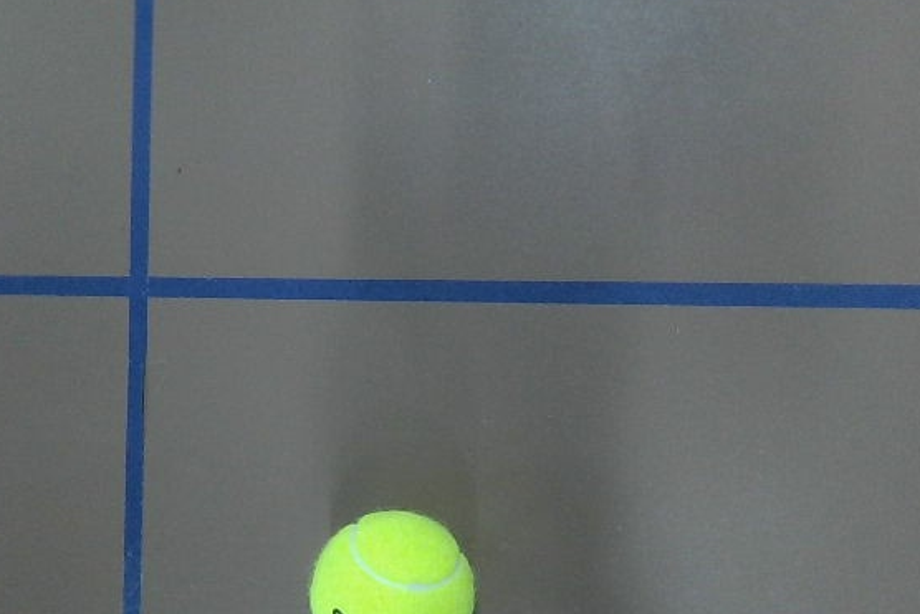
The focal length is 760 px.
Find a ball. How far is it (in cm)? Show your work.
Pixel: (391, 594)
Edge pixels: (310, 594), (474, 594)
Apparent span = 474 - 310 = 164 px
Actual span ~ 6.8 cm
Depth = focal length * actual span / apparent span = 760 * 6.8 / 164 = 31.5 cm
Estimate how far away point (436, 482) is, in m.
0.360
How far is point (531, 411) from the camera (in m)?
0.351
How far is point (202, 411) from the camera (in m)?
0.378
